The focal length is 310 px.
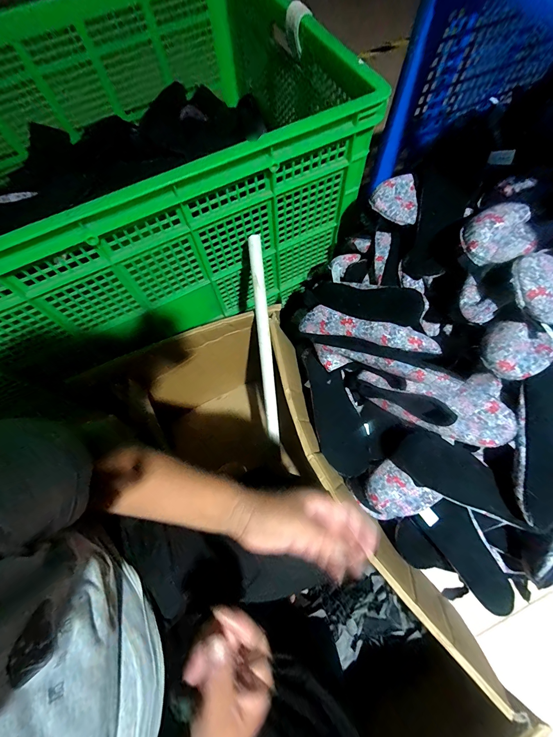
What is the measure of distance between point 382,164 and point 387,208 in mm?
140

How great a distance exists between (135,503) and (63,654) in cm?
13.4

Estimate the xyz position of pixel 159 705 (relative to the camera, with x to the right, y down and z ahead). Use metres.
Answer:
(-0.124, 0.355, 0.324)

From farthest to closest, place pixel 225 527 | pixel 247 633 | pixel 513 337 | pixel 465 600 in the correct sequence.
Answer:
pixel 465 600, pixel 513 337, pixel 225 527, pixel 247 633

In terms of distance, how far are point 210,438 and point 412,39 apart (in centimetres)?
82.3

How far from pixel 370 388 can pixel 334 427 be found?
10.2 centimetres

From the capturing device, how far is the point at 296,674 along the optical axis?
0.40 m

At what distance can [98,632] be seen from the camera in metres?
0.25

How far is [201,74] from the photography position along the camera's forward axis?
885mm

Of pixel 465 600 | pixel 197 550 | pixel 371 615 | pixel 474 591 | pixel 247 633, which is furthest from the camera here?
pixel 465 600

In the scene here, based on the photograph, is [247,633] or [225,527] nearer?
[247,633]

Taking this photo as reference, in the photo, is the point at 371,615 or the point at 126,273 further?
the point at 371,615

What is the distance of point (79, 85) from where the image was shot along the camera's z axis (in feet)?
2.46

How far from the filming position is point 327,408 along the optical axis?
0.62m

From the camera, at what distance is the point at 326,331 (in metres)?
0.58

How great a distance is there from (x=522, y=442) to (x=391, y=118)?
0.59 meters

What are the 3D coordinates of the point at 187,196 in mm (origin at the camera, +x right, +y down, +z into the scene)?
(-134, -259, 463)

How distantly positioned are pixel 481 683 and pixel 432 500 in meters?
0.22

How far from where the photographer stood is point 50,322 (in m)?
0.55

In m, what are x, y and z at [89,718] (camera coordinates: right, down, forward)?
(-0.139, 0.261, 0.229)

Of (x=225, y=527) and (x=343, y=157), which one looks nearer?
(x=225, y=527)

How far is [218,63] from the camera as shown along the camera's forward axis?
0.86 m

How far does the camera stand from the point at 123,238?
483mm
